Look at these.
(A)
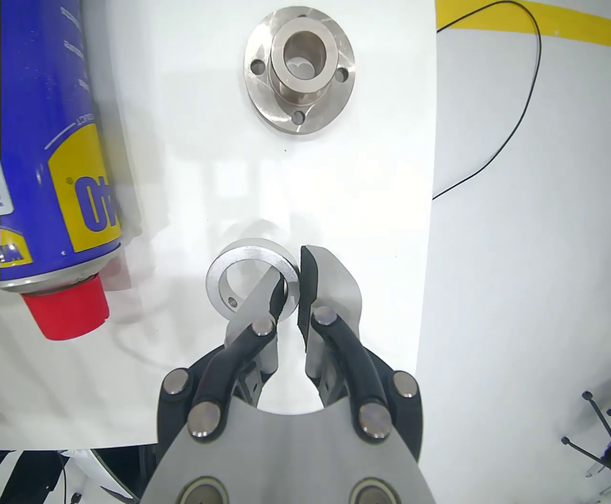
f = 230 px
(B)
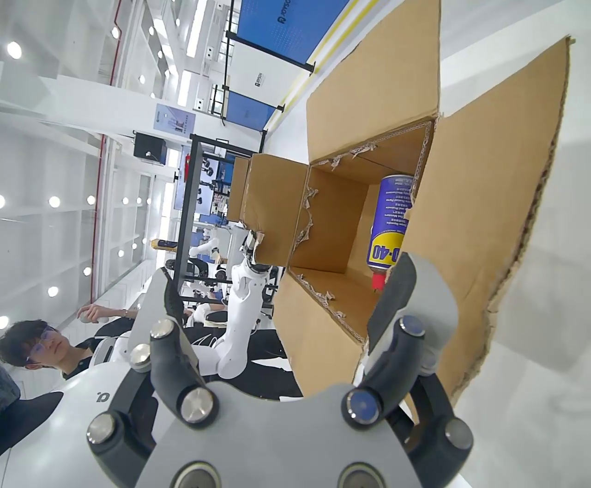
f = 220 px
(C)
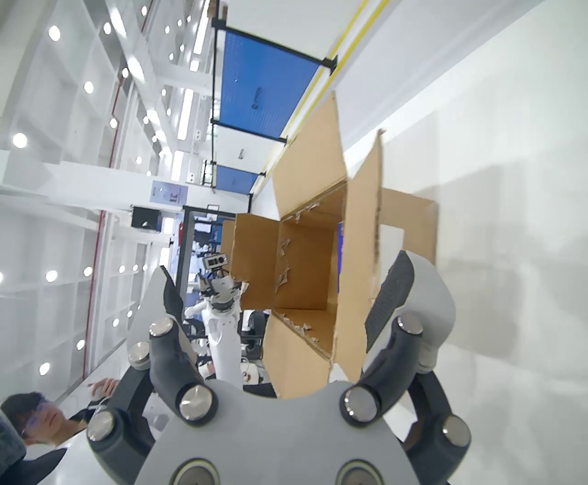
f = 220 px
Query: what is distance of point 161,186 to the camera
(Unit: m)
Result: 3.839
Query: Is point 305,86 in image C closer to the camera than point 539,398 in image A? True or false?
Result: false
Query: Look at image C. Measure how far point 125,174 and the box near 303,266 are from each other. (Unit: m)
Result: 4.350
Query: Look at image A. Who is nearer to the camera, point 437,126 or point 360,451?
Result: point 360,451
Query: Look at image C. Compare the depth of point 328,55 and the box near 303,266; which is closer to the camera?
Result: box near 303,266
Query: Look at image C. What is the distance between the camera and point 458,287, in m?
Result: 0.296
